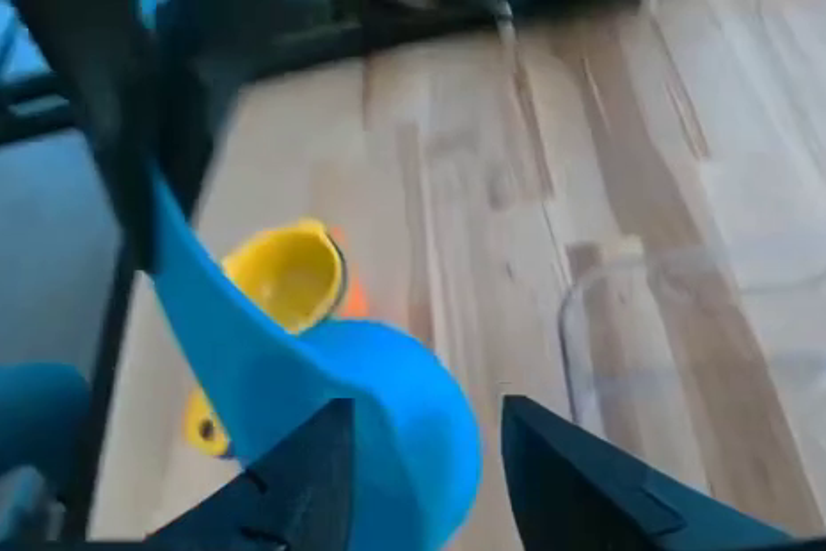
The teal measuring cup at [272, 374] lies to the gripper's left.
